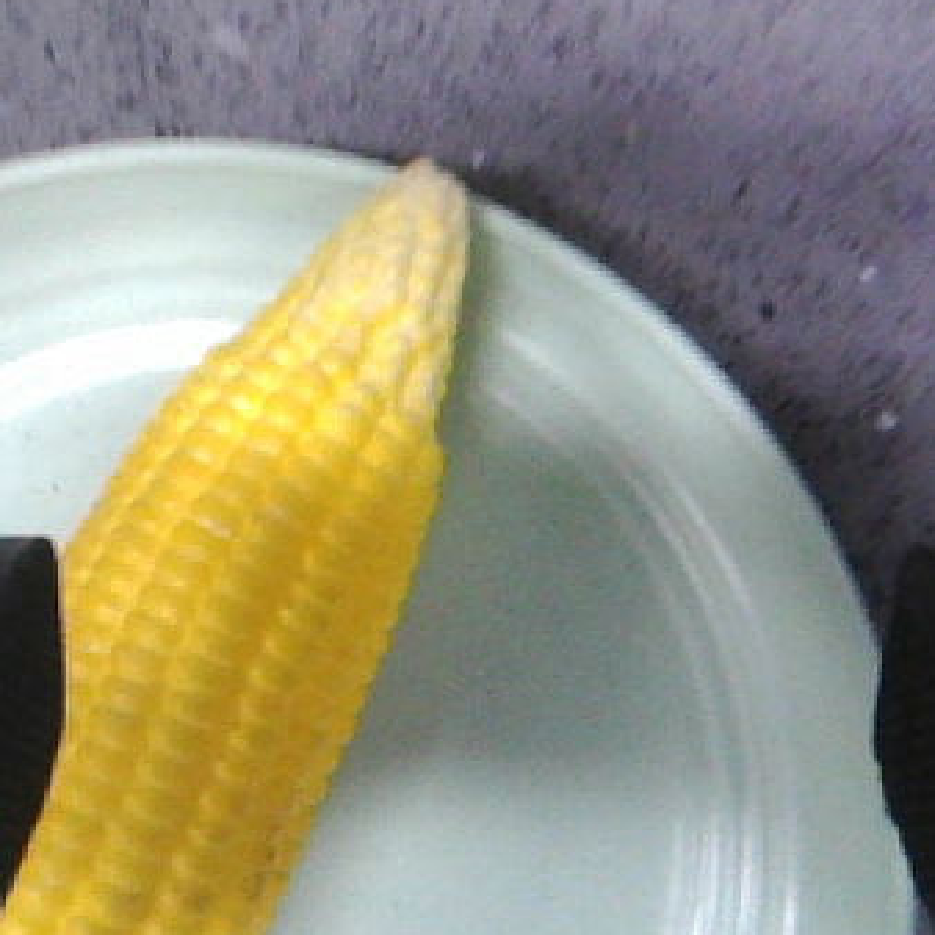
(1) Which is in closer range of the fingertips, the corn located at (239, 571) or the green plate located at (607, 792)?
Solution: The corn.
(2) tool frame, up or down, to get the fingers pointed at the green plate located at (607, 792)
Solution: Down.
